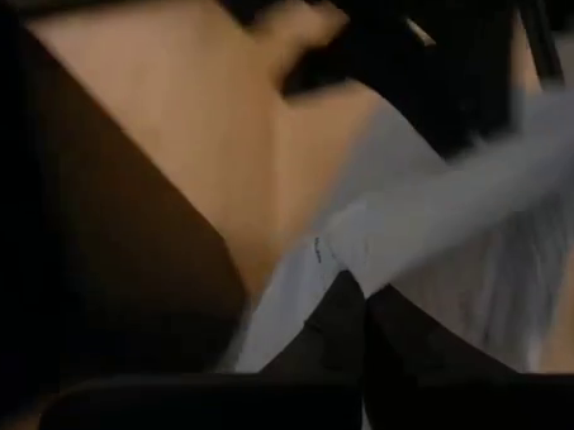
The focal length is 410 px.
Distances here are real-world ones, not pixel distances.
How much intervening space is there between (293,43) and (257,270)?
25.0 cm

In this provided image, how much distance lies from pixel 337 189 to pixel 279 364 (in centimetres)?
30.6

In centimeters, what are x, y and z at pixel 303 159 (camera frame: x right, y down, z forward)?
(1.6, -5.2, 39.1)

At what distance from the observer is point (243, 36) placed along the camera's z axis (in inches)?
18.44

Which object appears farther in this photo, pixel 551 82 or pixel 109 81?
pixel 109 81

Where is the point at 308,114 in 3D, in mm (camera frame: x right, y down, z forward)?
(22, -100, 408)

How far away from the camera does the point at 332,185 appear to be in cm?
36.8

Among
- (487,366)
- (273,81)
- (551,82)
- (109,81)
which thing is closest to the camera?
(487,366)

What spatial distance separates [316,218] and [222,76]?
0.205 m

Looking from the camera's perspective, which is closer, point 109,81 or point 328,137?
point 328,137

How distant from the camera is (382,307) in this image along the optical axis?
0.081 metres

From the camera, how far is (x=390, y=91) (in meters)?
0.170

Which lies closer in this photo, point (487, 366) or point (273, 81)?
point (487, 366)

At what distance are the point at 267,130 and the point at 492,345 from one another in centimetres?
27.9

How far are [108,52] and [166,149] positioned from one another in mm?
176

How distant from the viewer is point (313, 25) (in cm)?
44.6

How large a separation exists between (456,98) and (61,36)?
55.9cm

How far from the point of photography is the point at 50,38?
55.4 centimetres

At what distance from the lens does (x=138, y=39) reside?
1.676 ft

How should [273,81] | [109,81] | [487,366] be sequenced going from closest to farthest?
[487,366] → [273,81] → [109,81]

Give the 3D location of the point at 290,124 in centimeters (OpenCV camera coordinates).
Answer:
(0.5, -9.0, 41.0)

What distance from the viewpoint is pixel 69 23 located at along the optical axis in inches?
21.86

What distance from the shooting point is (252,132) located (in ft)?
1.375
